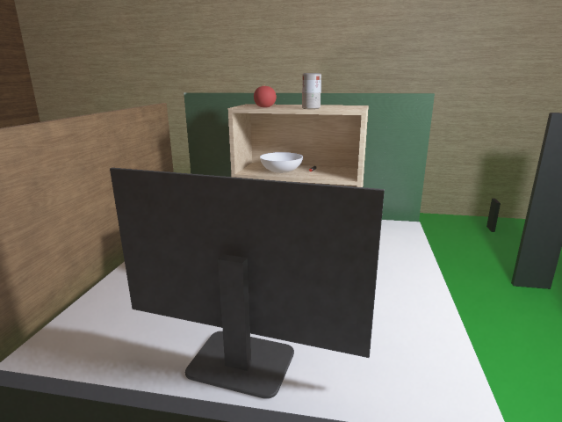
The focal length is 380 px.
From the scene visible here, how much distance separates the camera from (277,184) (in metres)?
0.719

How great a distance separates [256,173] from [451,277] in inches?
65.96

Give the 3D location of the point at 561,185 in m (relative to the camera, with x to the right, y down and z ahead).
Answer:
(1.576, -0.141, 2.155)

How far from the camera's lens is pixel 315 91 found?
1.345 m

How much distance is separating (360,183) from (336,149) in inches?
10.10

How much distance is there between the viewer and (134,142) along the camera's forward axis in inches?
60.61

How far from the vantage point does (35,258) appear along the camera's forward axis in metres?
1.079

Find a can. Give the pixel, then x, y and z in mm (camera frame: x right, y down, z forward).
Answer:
(311,90), at (106, -419, 1342)

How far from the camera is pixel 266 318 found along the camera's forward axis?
0.829 meters

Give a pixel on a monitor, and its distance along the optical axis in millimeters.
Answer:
(251,266), 797 millimeters

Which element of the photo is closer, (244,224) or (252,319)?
(244,224)

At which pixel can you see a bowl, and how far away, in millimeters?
[281,165], 1464 millimeters

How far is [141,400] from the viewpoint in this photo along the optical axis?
15.41 inches

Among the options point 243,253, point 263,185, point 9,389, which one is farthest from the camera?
point 243,253

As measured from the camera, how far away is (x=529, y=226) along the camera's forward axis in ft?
7.413

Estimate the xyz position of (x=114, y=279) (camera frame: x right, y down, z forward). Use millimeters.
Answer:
(-551, 225, 1270)

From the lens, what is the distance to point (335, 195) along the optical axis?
691 mm

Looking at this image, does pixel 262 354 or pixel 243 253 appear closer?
pixel 243 253

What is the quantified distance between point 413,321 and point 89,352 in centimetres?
83.6

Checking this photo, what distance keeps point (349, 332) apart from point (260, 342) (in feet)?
0.885
